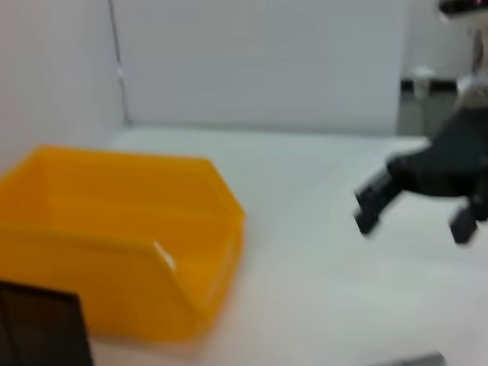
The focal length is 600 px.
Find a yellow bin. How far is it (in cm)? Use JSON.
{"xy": [46, 211], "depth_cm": 63.1}
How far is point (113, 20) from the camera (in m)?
0.89
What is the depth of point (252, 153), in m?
0.83
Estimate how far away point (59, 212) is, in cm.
63.9
